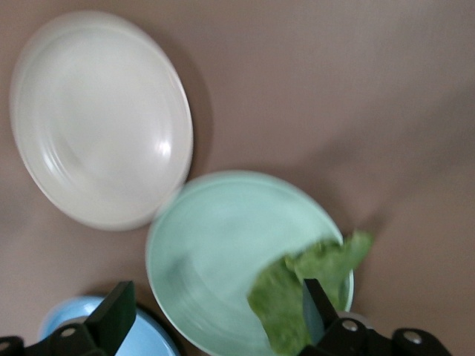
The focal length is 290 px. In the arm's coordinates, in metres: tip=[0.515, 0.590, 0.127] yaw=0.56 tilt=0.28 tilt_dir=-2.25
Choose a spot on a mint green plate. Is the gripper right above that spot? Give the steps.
Mint green plate: pixel (231, 222)
Spot straight below the gripper: (259, 215)
Gap right in the image ~ -0.028 m
Gap up in the image ~ -0.009 m
Image right, in the arm's axes = (cos(yaw), sin(yaw)) = (cos(0.56), sin(0.56)) = (0.847, 0.531)
Image up, in the arm's axes = (-sin(yaw), cos(yaw)) = (-0.531, 0.847)
Move = gap right * image right + gap up * image up = -0.028 * (0.847, 0.531) + (-0.009) * (-0.531, 0.847) = (-0.019, -0.022) m
Goal = tip + move = (0.515, 0.590) + (-0.019, -0.022) = (0.496, 0.568) m
Distance to move = sqrt((-0.019)**2 + (-0.022)**2) = 0.029 m
Lined up (within 0.02 m)? 0.029 >= 0.02, so no
